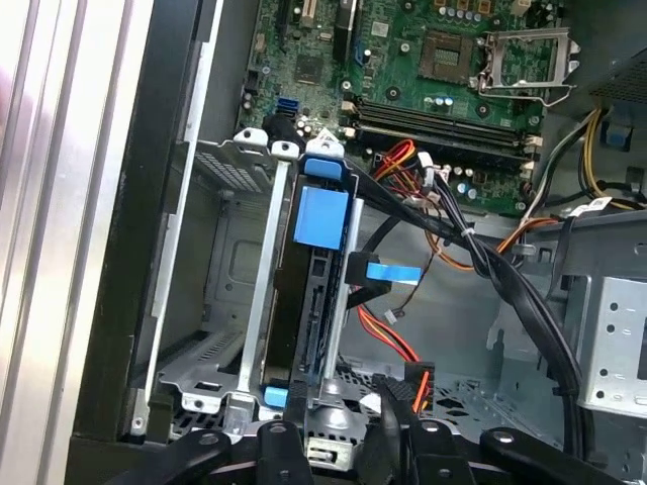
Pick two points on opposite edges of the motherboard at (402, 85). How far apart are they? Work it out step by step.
Real size ≈ 24.4 cm
Edges: (250, 58), (542, 111)
Size in the image = √((542 − 250)² + (111 − 58)²) = 297 px
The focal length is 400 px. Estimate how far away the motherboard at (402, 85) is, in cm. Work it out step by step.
Distance from the camera = focal length × real size / size in the image = 400 × 24.4 / 297 = 32.9 cm
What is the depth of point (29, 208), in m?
0.340
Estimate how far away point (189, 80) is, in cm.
17.2
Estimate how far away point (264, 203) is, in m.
0.338
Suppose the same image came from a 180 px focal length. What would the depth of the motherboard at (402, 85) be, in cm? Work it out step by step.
Distance from the camera = focal length × real size / size in the image = 180 × 24.4 / 297 = 14.8 cm
